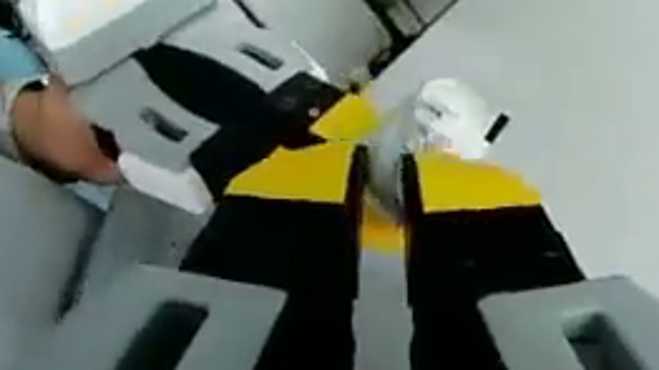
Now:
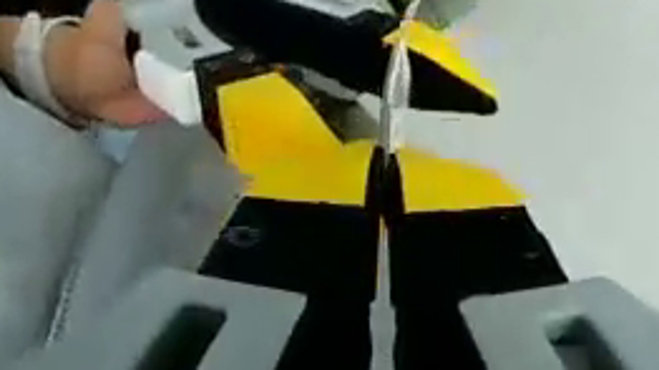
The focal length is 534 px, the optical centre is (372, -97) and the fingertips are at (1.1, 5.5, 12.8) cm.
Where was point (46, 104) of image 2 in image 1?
[21, 158]
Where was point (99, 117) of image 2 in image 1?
[75, 172]
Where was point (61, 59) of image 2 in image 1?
[29, 119]
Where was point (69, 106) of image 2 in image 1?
[43, 159]
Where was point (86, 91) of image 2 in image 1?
[58, 150]
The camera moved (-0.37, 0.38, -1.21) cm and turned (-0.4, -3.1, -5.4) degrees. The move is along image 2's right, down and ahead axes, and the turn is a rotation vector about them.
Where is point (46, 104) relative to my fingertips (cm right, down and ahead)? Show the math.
Same point in image 1: (21, 158)
Lens distortion: too large to triangulate
Estimated depth ≈ 25.6 cm
Right of the camera ≈ -19.3 cm
Down from the camera ≈ 11.9 cm
Offset = (right, down, depth) − fingertips = (-19.3, 11.9, 25.6) − (1.1, 5.5, 12.8) = (-20.4, 6.4, 12.8) cm
Between the fingers? no
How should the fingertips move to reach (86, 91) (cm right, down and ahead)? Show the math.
Same point in image 1: (58, 150)
Lens distortion: noticeable, but triangulation still works here
With the camera's turn undone = (58, 150) rotated by (0.4, 3.1, 5.4) degrees = (76, 110)
Disparity in y = 110 − 91 = 19 px
Pixels from centre = 110 − (-97) = 207 px
Depth = (focal length × move down − pixels from centre × move ahead) ÷ disparity = (534 × 0.38 − 207 × (-1.21)) ÷ 19 = (202.92 − (-250.47)) ÷ 19 = 453.39 ÷ 19 = 23.9 cm
Right of the camera ≈ -15.1 cm
Down from the camera ≈ 9.9 cm
Offset = (right, down, depth) − fingertips = (-15.1, 9.9, 23.9) − (1.1, 5.5, 12.8) = (-16.2, 4.4, 11.1) cm
Between the fingers? no
